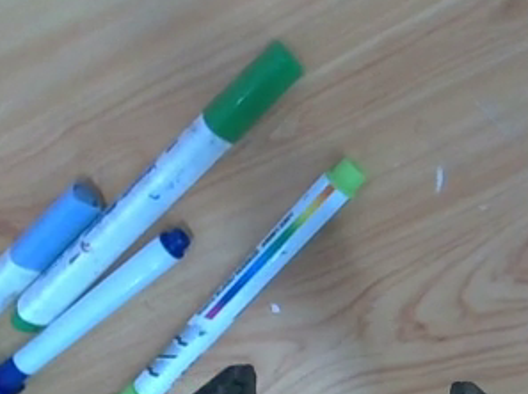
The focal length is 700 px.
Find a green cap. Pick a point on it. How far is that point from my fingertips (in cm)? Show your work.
Where the fingertips would meet: pixel (348, 385), depth: about 14.9 cm
Green cap: pixel (256, 89), depth: about 19.4 cm
Forward = object depth - fingertip depth = 19.4 - 14.9 = 4.5 cm
Right of the fingertips: about -2.6 cm
Down from the fingertips: about -7.7 cm
Straight-line distance = sqrt(forward^2 + right^2 + down^2) = sqrt(4.5^2 + (-2.6)^2 + (-7.7)^2) = 9.3 cm
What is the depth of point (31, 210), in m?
0.221
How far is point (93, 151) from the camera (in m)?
0.214
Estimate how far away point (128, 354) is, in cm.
23.0
